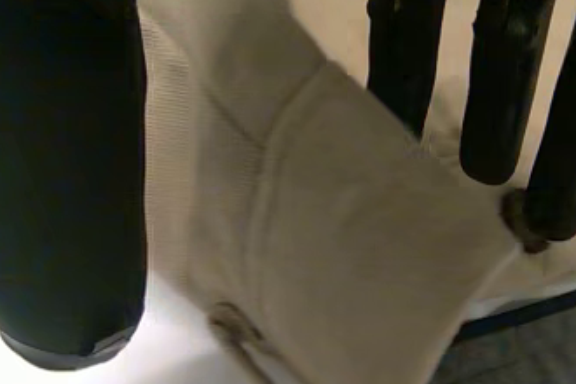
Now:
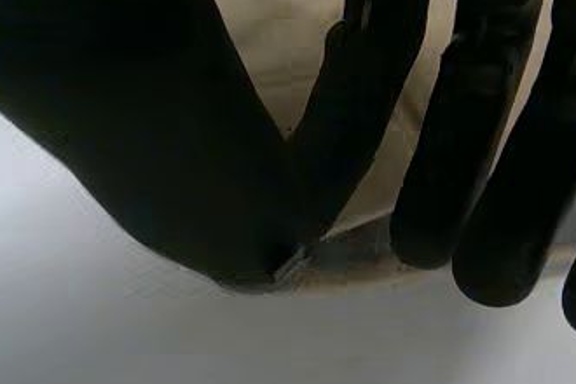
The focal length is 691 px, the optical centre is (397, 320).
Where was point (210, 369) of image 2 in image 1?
out of view
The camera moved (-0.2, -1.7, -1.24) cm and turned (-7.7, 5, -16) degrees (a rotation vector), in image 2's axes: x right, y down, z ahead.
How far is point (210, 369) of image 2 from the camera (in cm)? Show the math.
In image 1: out of view, so can't triangulate
Depth ~ 16.4 cm
